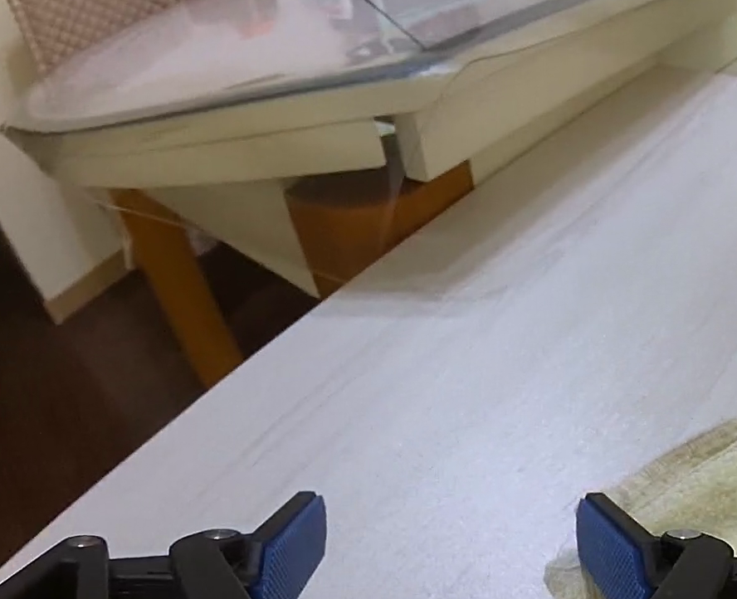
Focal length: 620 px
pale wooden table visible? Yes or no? yes
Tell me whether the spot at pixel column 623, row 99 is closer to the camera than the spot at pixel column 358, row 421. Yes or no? no
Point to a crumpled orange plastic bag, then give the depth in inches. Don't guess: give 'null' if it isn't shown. null
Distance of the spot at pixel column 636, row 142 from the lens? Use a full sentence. From the lens, the spot at pixel column 636, row 142 is about 14.2 inches away.
